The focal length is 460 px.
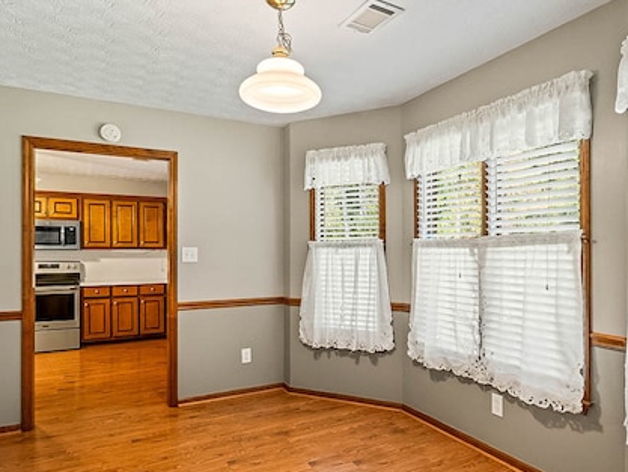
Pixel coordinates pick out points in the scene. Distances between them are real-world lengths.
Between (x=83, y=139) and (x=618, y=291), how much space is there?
3.76 m

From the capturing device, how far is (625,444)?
199 cm

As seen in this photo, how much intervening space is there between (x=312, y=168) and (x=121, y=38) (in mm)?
1791

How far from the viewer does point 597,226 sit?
223cm

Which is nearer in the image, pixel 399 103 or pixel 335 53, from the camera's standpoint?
pixel 335 53

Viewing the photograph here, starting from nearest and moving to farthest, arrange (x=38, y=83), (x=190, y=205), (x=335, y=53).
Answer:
(x=335, y=53) → (x=38, y=83) → (x=190, y=205)

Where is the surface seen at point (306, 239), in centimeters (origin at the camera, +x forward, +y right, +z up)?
(422, -6, -4)

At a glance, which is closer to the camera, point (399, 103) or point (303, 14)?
point (303, 14)

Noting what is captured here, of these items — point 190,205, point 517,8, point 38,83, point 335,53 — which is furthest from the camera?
point 190,205

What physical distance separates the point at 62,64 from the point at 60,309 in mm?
4219

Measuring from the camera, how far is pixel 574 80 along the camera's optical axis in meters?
2.33

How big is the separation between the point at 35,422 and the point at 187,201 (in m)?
2.07

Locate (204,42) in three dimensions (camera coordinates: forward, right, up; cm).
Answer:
(278, -62, 110)

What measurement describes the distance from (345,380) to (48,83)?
3206 millimetres

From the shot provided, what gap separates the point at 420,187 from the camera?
3.51m

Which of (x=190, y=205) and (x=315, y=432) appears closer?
(x=315, y=432)

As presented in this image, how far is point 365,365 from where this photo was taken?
12.6 feet

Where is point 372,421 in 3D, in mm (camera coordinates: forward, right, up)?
(3461, 456, -1428)

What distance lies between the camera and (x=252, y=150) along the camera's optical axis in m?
4.35

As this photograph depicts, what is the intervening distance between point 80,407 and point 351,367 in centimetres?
231

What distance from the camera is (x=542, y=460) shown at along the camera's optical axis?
8.03 ft

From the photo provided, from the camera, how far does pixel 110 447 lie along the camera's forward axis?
3.10 meters

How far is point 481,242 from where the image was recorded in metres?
2.90
